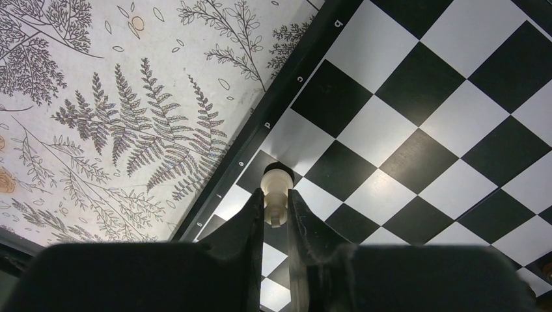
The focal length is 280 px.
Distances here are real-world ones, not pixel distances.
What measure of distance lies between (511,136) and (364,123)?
77 mm

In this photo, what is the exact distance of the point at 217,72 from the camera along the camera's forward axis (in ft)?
0.551

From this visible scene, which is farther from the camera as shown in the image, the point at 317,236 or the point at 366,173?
the point at 366,173

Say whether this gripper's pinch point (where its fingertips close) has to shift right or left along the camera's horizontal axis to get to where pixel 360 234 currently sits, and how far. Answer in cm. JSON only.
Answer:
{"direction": "right", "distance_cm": 5.6}

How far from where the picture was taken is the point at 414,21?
5.07 inches

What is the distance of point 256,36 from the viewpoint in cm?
15.6

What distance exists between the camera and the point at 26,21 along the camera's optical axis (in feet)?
0.550

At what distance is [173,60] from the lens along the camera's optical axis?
0.551 ft

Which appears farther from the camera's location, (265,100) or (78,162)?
(78,162)

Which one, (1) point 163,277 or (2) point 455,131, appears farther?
(2) point 455,131

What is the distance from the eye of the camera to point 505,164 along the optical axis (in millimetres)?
155

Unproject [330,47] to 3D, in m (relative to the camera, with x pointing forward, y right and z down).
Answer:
(0.138, 0.025, -0.055)

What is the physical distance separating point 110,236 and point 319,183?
0.197 meters

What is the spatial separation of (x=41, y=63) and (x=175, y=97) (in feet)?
0.292

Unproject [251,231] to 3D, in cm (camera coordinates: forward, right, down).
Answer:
(8.5, -0.8, 2.2)

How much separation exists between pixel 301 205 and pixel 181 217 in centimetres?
14.8

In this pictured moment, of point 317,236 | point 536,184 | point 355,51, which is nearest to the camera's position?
point 317,236

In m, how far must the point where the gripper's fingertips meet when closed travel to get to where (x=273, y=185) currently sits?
0.016

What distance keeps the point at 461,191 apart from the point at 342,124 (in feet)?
0.275

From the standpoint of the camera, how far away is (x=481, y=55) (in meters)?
0.132

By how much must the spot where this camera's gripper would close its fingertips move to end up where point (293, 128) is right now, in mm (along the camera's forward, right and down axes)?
(11, 9, -36)

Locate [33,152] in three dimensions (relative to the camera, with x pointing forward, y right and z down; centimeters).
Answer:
(21.4, -18.9, -0.5)

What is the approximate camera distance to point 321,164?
169 mm

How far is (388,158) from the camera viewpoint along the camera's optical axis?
0.533 ft

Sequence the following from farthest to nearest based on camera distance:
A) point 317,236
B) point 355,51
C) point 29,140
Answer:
point 29,140 → point 355,51 → point 317,236

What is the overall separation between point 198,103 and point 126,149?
2.74 inches

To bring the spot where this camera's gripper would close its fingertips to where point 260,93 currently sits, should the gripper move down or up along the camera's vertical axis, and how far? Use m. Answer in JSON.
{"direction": "up", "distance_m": 0.058}
